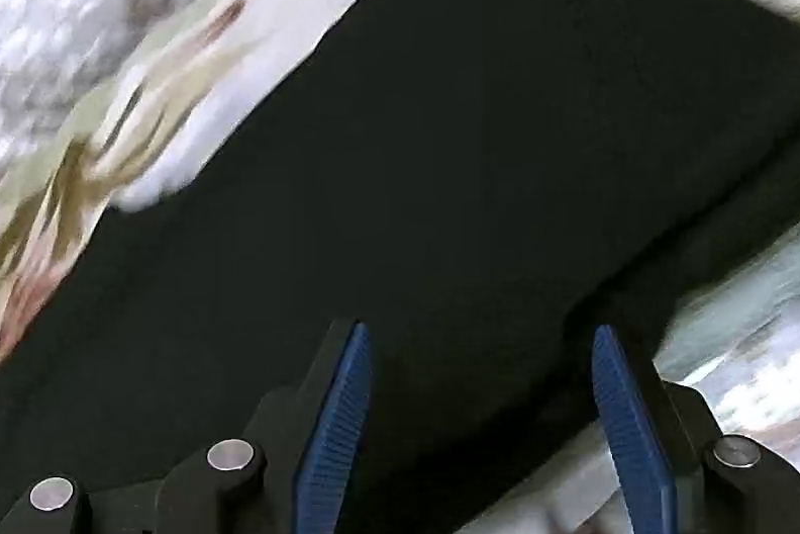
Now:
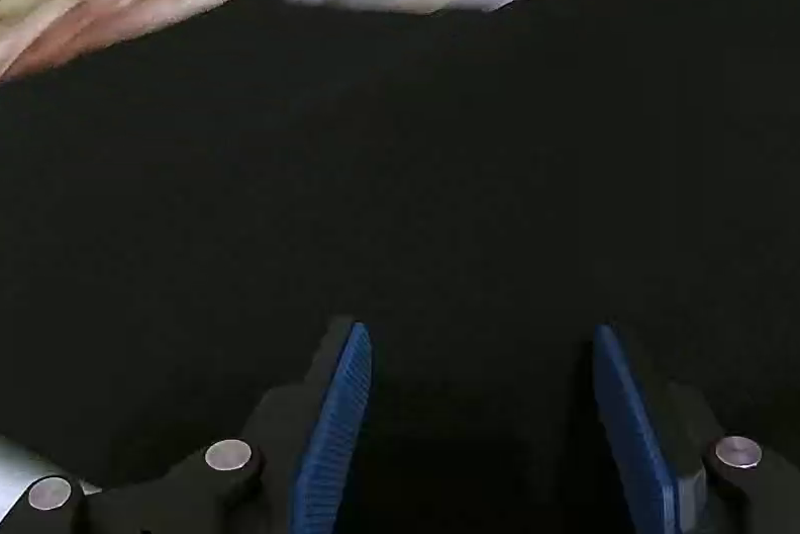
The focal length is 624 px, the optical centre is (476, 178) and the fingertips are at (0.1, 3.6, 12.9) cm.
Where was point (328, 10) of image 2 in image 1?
[163, 200]
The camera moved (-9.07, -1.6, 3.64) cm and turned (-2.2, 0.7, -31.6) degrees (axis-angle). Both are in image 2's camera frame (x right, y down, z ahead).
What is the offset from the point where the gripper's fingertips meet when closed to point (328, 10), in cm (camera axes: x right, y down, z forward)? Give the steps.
In image 1: (163, 200)
Lens distortion: too large to triangulate
Depth by eye ≈ 25.2 cm
Right of the camera ≈ -6.3 cm
Down from the camera ≈ -7.1 cm
From the fingertips = (right, down, depth) − fingertips = (-6.3, -7.1, 25.2) − (0.1, 3.6, 12.9) = (-6.4, -10.7, 12.3) cm
Between the fingers? no
